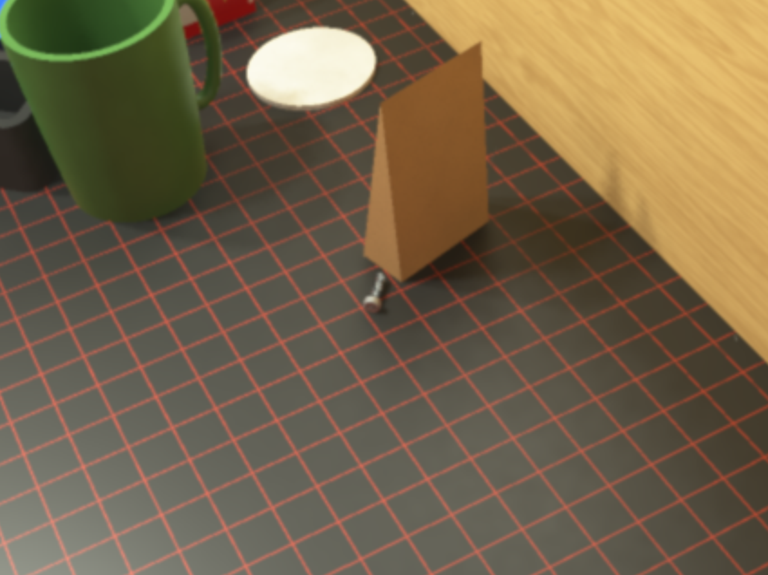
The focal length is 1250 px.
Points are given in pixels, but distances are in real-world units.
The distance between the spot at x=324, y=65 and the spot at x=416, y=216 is 8.2 inches.
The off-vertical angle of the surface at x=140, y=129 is 3 deg.
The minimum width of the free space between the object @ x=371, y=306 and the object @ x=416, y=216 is 0.2 inches.
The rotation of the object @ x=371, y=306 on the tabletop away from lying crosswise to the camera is 77 deg.
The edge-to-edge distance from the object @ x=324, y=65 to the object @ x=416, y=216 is 4.7 inches.
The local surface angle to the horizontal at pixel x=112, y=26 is 87 deg.
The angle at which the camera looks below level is 45 deg.
